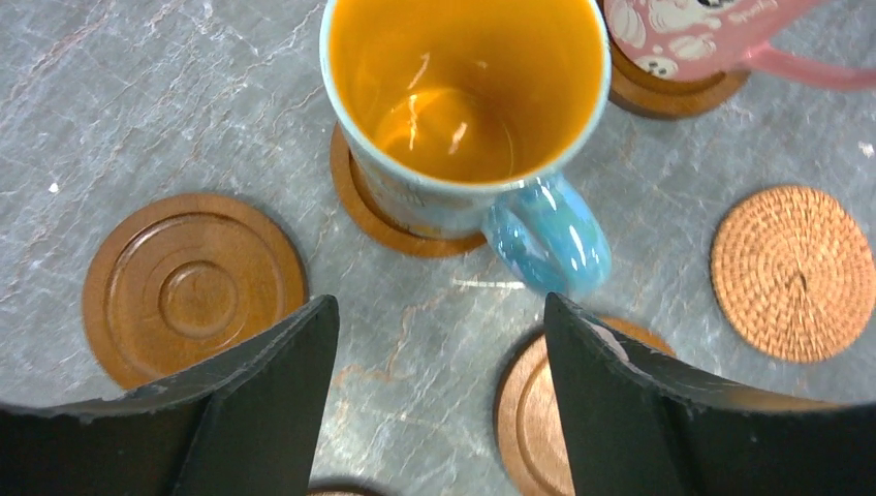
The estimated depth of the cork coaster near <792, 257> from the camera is twenty-five centimetres.
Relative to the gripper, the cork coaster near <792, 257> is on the right.
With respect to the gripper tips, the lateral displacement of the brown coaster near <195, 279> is thirteen centimetres to the left.
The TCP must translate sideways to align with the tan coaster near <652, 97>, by twelve centimetres to the right.
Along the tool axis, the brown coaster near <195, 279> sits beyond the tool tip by five centimetres.
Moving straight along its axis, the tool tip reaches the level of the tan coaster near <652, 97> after fourteen centimetres.
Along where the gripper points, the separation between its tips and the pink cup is thirteen centimetres.
